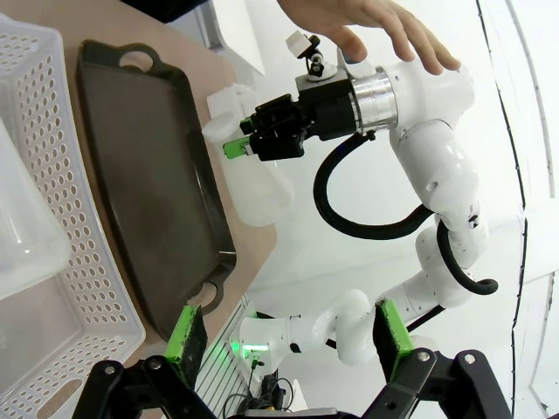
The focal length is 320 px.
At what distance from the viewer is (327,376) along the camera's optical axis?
2.012 meters

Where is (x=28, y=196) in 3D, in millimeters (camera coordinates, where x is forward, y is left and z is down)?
(167, 170, -12)

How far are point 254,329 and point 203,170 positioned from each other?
626 mm

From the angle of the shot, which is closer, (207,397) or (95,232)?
(95,232)

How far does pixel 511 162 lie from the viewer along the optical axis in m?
1.573

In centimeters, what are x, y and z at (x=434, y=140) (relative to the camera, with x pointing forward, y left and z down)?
(37.4, -20.4, -9.7)

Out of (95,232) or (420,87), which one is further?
(420,87)

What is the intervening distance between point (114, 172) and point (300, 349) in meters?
0.829

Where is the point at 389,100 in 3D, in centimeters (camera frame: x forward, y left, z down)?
(36.5, -13.8, -14.2)

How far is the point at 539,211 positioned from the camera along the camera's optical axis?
1.628 metres

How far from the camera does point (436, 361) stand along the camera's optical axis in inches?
3.47

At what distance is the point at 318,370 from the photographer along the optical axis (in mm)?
2005

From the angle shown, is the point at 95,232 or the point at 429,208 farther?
the point at 429,208

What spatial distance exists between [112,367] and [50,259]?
12.4 cm

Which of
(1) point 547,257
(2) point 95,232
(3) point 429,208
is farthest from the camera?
(1) point 547,257

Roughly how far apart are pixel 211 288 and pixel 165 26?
52.2 cm

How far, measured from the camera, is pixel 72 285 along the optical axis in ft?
0.808

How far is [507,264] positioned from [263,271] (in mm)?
1685

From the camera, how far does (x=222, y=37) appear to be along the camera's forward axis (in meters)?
0.857

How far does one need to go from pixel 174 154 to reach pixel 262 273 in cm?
152.0

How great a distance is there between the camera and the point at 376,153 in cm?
165.7

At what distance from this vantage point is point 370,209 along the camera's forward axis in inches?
69.48

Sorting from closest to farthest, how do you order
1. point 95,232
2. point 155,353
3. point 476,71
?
point 95,232, point 155,353, point 476,71
